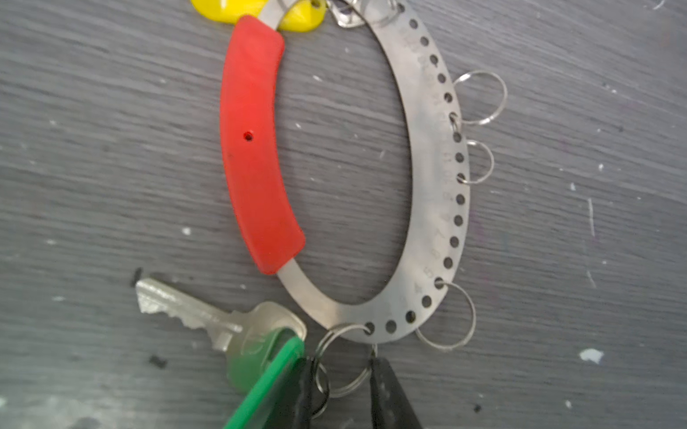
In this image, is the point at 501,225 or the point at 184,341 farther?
the point at 501,225

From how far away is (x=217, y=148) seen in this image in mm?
101

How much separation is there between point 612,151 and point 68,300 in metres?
0.229

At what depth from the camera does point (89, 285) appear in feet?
0.291

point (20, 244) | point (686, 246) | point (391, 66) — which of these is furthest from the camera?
point (686, 246)

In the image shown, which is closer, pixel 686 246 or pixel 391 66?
pixel 391 66

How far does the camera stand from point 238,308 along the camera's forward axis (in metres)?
0.098

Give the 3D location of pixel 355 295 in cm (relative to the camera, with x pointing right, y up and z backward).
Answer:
(0.4, -2.7, -10.8)

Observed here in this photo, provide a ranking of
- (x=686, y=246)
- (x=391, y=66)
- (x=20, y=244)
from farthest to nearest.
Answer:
(x=686, y=246)
(x=391, y=66)
(x=20, y=244)

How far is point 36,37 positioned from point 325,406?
143mm

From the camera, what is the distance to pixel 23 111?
8.8 centimetres

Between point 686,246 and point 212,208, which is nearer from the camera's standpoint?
point 212,208

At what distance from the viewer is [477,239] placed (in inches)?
4.85

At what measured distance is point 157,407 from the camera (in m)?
0.090

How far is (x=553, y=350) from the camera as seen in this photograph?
127 millimetres

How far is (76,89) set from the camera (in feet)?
0.302

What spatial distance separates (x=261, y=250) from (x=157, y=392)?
1.92 inches

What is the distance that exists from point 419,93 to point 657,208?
0.459 ft

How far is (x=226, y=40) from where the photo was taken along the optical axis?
0.345ft

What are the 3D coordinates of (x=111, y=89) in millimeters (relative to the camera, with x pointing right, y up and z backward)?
(-75, 38, -95)

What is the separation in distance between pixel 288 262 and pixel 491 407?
0.095 metres

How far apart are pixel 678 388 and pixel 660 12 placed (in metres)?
0.191

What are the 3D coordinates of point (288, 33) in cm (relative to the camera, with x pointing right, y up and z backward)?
(-2.1, 6.5, -11.1)
